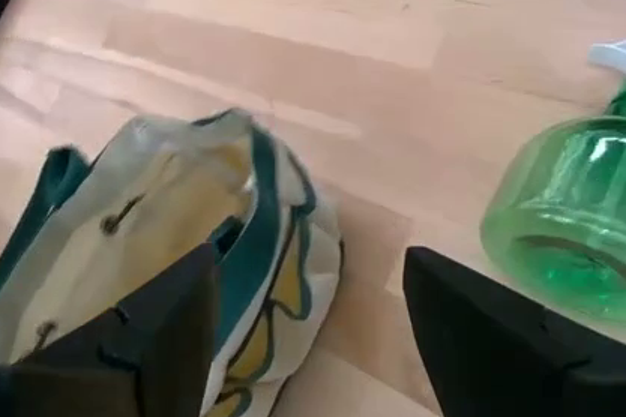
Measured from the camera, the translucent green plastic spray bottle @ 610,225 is 19cm away.
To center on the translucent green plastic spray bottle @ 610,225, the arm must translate right.
